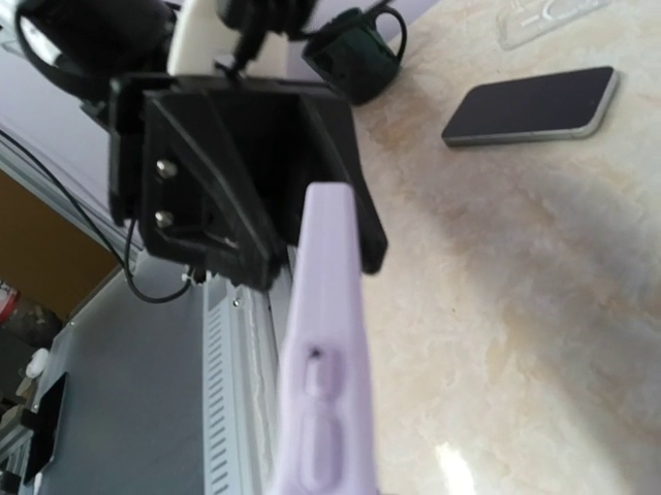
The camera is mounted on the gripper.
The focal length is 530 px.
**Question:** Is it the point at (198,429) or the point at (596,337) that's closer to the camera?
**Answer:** The point at (596,337).

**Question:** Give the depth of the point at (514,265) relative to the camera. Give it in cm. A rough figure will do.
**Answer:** 32 centimeters.

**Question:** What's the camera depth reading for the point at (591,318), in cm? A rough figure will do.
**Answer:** 26 centimeters.

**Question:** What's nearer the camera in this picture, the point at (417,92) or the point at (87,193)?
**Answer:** The point at (417,92).

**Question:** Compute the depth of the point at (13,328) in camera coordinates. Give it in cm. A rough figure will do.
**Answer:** 86 centimeters.

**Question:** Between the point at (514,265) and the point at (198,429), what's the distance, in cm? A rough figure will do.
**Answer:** 29 centimeters.

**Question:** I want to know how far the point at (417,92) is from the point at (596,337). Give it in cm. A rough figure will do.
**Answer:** 36 centimeters.

